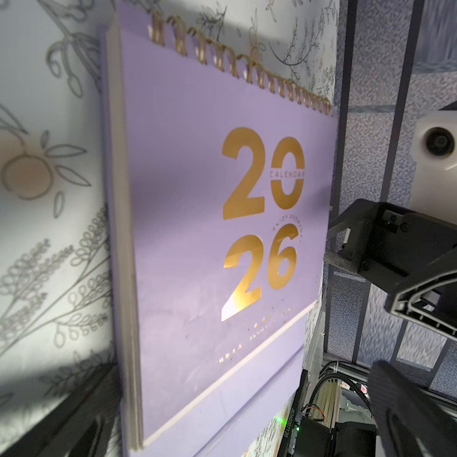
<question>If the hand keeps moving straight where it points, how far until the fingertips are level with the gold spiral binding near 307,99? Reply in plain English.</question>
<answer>4.4in along the approach axis.</answer>
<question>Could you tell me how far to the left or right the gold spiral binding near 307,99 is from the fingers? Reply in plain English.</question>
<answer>About 1.6in to the right, I think.</answer>
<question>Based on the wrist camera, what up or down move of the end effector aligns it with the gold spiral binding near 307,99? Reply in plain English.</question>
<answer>The gold spiral binding near 307,99 is 3.2in up.</answer>
